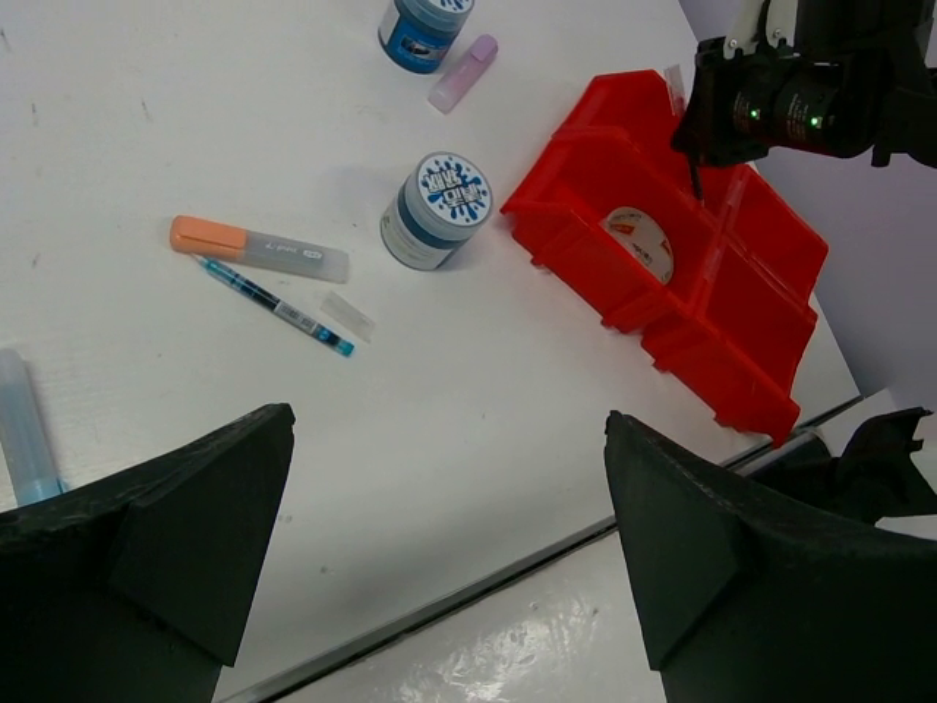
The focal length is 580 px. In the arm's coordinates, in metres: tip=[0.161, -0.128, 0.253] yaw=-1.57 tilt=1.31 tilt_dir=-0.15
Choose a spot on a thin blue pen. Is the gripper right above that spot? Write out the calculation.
Thin blue pen: at (229, 277)
Going straight down, the gripper lands at: (265, 516)
Offset right in the picture ~ -0.045 m
Offset up in the picture ~ 0.150 m
Picture right, in the arm's axes = (cos(yaw), sin(yaw)) = (cos(-1.57), sin(-1.57)) = (0.001, -1.000)
Picture up, in the arm's axes = (-sin(yaw), cos(yaw)) = (1.000, 0.001)
Move = offset right * picture right + offset up * picture up = -0.045 * (0.001, -1.000) + 0.150 * (1.000, 0.001) = (0.150, 0.045) m
New position = tip + move = (0.161, -0.128) + (0.150, 0.045) = (0.311, -0.083) m
Length of the move = sqrt(0.150**2 + 0.045**2) = 0.157 m
Lined up (within 0.02 m)? 0.157 >= 0.02, so no
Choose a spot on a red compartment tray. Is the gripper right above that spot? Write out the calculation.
Red compartment tray: at (617, 161)
Going straight down, the gripper lands at: (265, 516)
Offset right in the picture ~ 0.255 m
Offset up in the picture ~ 0.324 m
Picture right, in the arm's axes = (cos(yaw), sin(yaw)) = (cos(-1.57), sin(-1.57)) = (0.001, -1.000)
Picture up, in the arm's axes = (-sin(yaw), cos(yaw)) = (1.000, 0.001)
Move = offset right * picture right + offset up * picture up = 0.255 * (0.001, -1.000) + 0.324 * (1.000, 0.001) = (0.324, -0.255) m
New position = tip + move = (0.161, -0.128) + (0.324, -0.255) = (0.485, -0.383) m
Length of the move = sqrt(0.324**2 + (-0.255)**2) = 0.412 m
Lined up (within 0.02 m)? 0.412 >= 0.02, so no
